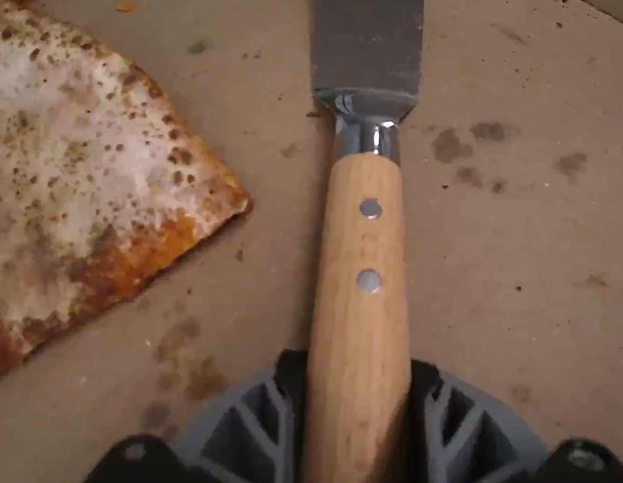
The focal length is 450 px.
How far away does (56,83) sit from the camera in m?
0.16

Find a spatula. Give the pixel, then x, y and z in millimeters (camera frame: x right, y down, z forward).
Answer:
[368,3], at (23, -100, 181)

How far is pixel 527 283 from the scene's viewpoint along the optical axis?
5.15 inches

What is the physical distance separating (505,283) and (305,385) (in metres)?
0.07

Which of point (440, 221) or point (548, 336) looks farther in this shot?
point (440, 221)

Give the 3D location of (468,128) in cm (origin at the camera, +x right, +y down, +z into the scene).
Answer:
(5.9, -4.3, 16.3)

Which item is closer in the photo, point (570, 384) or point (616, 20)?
point (570, 384)

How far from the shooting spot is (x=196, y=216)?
0.14 metres

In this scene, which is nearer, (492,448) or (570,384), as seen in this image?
(492,448)

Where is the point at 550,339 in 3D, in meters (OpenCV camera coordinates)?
(0.069, 0.028, 0.122)

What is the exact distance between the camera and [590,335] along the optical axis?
12.1cm

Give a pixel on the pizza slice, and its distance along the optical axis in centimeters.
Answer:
(28, 207), 14.2 centimeters

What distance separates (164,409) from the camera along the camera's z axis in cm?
12.3

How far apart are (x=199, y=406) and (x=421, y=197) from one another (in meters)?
0.10

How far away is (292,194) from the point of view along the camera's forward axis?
155mm

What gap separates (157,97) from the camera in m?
0.15

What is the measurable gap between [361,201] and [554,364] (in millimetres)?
73

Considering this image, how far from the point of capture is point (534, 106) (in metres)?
0.17

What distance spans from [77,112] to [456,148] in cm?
13.4
